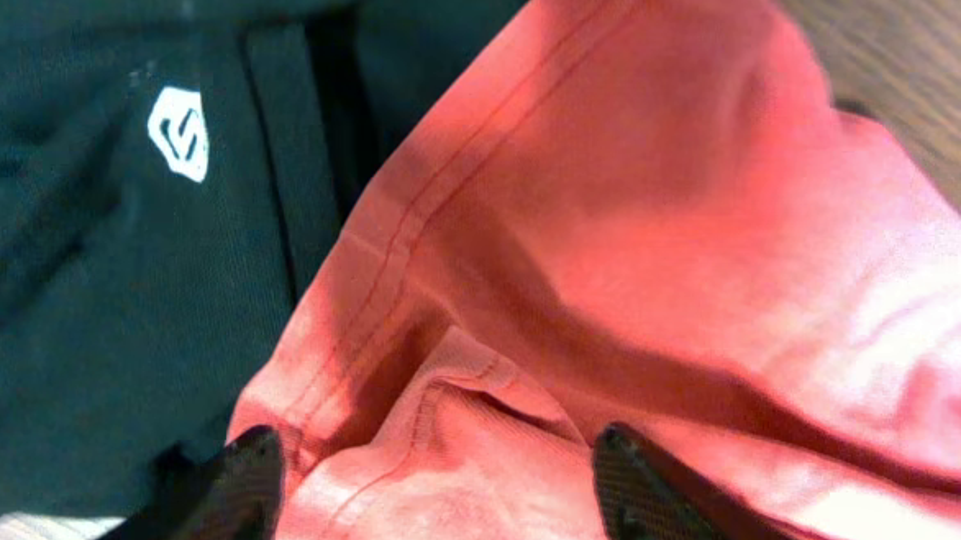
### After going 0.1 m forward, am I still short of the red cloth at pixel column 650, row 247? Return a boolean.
false

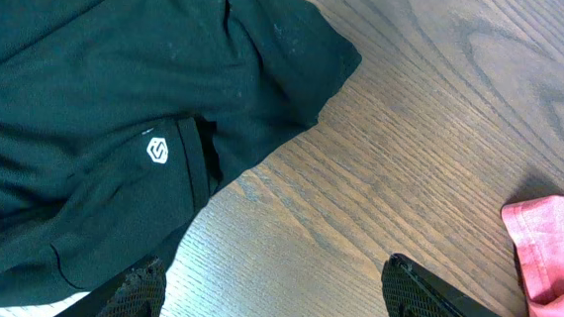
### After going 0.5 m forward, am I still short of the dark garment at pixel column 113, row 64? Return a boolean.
false

